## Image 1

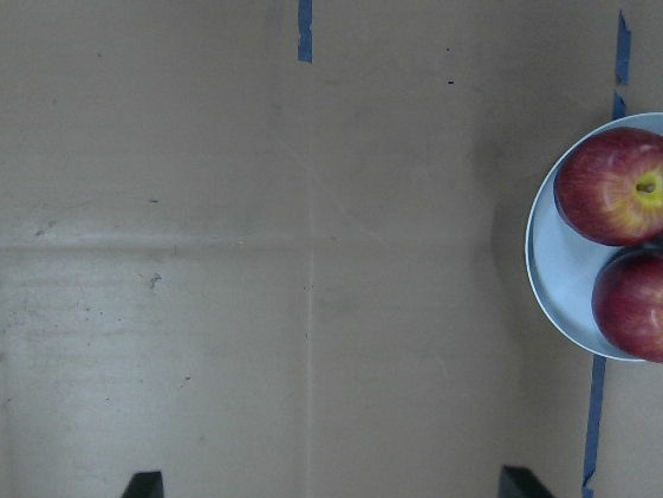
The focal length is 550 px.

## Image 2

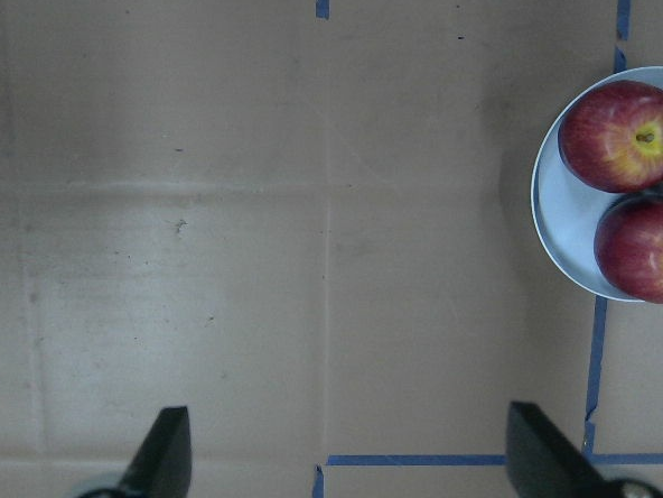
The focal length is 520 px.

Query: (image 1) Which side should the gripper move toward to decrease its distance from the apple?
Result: right
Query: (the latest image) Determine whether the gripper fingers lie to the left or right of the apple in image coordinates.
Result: left
